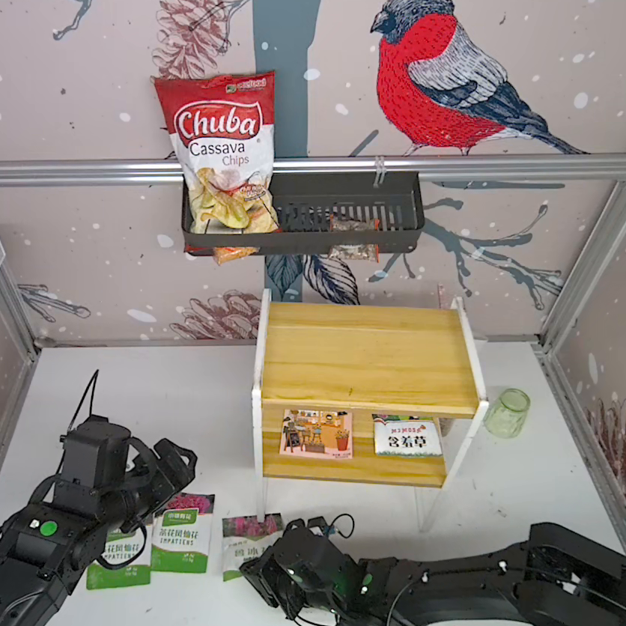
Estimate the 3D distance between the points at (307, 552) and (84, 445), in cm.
29.0
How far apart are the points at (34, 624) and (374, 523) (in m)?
0.514
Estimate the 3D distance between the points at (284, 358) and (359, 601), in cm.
32.6
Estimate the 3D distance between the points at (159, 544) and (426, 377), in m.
0.525
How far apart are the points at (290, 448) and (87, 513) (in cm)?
37.4
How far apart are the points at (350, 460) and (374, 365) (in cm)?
17.2
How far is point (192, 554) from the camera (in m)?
0.918
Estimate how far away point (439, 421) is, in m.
0.894
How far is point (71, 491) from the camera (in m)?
0.561
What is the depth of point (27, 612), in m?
0.466
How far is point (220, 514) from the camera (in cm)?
96.5
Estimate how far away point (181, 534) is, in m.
0.935
